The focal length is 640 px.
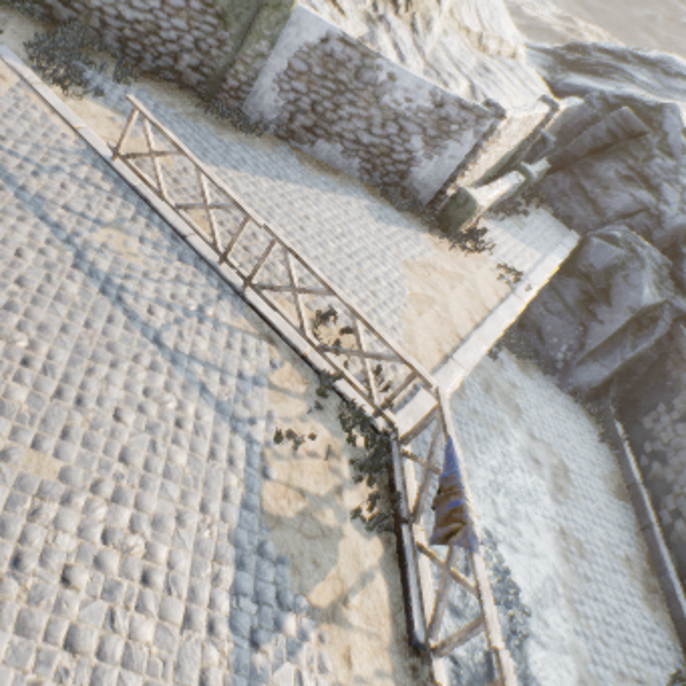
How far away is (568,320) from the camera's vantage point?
882 inches

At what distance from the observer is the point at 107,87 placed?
12.7 m

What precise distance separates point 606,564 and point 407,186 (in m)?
10.2

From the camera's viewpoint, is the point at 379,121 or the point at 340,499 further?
the point at 379,121

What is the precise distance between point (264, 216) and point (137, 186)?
2.76m

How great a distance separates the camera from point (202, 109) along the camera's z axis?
571 inches

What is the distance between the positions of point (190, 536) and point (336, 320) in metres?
5.31

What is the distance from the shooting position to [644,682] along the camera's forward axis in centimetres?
1508

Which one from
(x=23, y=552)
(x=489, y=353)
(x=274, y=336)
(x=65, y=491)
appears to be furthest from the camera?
(x=489, y=353)

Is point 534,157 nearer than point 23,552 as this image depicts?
No

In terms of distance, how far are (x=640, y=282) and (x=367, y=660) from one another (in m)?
17.7

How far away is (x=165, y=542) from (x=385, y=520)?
3.18 m

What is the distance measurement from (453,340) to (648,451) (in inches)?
395

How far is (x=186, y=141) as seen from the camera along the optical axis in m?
13.0

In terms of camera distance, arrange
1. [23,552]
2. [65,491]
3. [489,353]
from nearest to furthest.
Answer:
[23,552], [65,491], [489,353]

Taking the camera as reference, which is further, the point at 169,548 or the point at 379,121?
the point at 379,121

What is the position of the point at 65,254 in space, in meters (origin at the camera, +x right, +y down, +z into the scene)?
(-4.04, -1.28, 8.75)

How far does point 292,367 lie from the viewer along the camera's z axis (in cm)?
1000

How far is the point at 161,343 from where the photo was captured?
8.72 metres

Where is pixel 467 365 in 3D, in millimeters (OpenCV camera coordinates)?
(2223, 331, 12734)

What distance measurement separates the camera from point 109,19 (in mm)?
13419

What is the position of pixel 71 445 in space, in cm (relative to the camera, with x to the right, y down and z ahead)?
(-302, 112, 691)

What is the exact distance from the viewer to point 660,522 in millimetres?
18905
